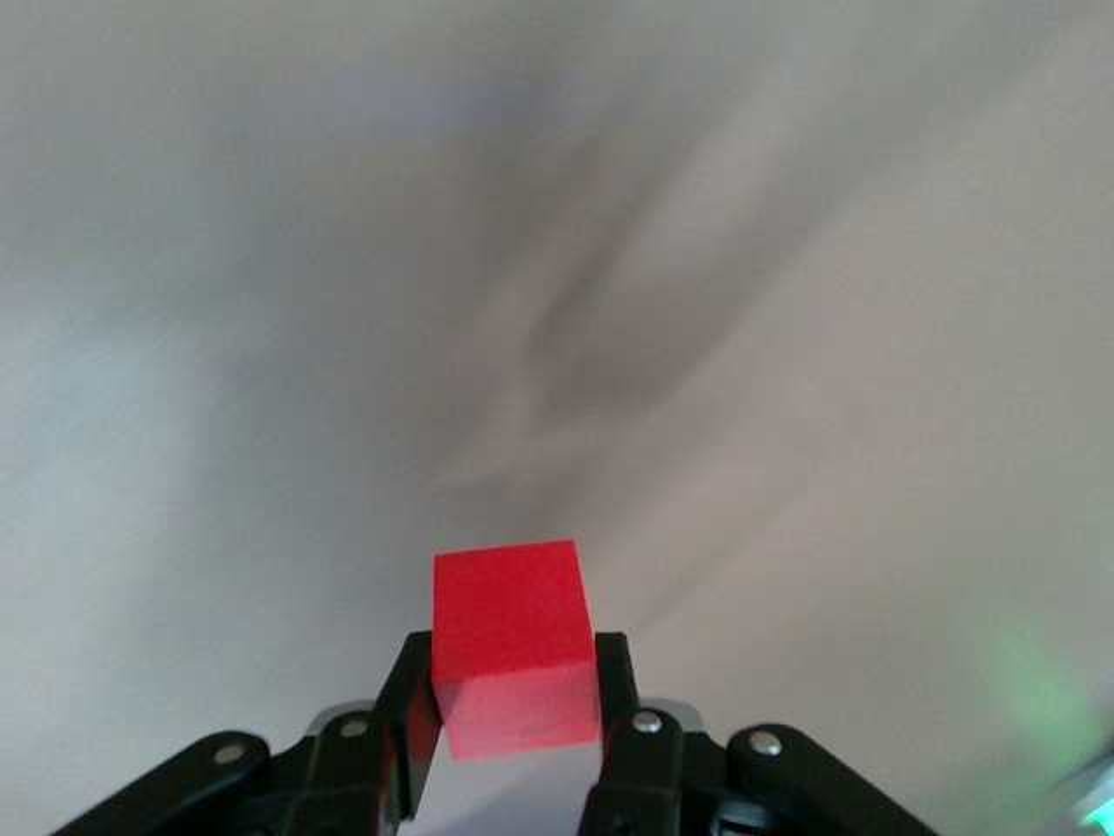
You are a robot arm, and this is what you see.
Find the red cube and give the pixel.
(509, 641)
